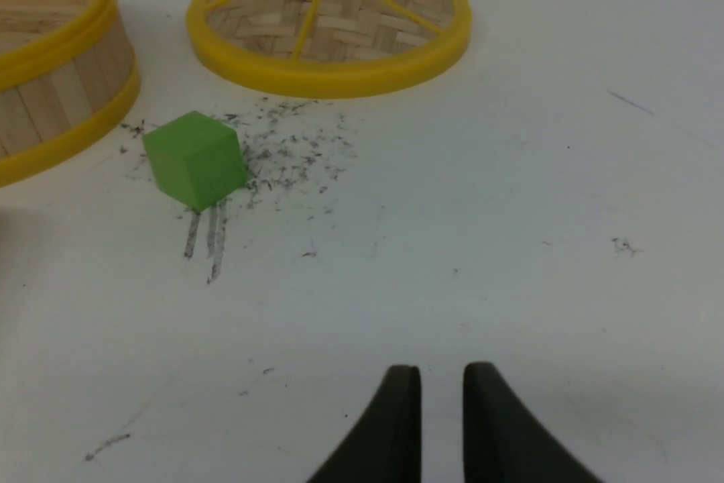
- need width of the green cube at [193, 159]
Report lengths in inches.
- Approximately 1.7 in.
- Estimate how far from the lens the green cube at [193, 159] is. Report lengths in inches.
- The depth is 10.7 in.
